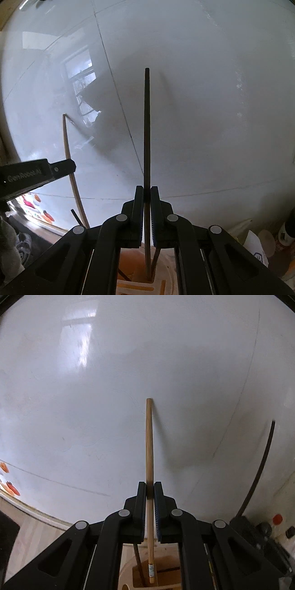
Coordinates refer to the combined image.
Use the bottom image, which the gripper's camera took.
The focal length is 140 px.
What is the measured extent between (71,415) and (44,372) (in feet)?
0.19

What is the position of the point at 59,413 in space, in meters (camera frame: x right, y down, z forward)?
(-0.095, -0.032, 0.127)

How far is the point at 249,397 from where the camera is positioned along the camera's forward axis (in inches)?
4.50

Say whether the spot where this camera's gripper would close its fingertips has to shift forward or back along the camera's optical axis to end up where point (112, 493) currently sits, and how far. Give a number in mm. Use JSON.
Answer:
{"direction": "forward", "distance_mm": 62}

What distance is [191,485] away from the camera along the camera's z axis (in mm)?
180

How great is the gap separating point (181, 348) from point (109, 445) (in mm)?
120

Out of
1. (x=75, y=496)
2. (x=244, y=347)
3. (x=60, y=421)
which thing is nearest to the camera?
(x=244, y=347)

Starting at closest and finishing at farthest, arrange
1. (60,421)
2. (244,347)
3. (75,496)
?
1. (244,347)
2. (60,421)
3. (75,496)

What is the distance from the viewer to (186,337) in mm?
89

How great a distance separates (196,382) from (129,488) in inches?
6.06

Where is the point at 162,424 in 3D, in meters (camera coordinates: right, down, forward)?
(0.015, -0.017, 0.135)

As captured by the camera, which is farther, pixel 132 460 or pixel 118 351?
pixel 132 460

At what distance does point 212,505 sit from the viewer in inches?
8.22

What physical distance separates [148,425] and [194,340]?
88mm

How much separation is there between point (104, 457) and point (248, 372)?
184 mm

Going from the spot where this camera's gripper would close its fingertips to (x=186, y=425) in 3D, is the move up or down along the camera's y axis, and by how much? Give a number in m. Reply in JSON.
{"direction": "up", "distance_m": 0.056}

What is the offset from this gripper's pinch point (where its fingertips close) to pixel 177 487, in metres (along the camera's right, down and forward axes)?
(0.039, 0.021, 0.051)

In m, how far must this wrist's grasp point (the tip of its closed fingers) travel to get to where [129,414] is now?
0.07

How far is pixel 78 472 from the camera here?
0.17 meters

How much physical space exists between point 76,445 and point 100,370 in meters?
0.09

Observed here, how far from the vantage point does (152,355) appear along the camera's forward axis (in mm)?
100

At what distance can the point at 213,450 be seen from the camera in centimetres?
14.9

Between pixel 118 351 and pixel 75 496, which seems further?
pixel 75 496

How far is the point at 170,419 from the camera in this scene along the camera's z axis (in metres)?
0.13

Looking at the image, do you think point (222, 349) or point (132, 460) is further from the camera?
point (132, 460)

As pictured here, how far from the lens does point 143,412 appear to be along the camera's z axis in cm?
12.9

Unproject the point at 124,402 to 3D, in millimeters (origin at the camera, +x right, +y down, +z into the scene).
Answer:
(-21, -37, 123)
